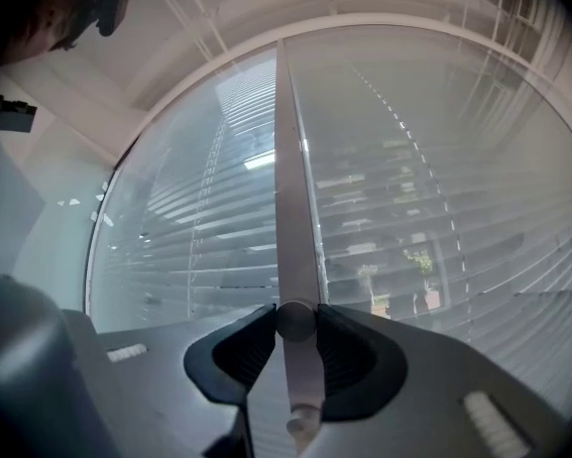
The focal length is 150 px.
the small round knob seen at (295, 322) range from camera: 3.9 inches
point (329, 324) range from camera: 3.2 inches
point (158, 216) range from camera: 11.2 inches
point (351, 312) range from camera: 3.1 inches
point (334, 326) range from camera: 3.0 inches
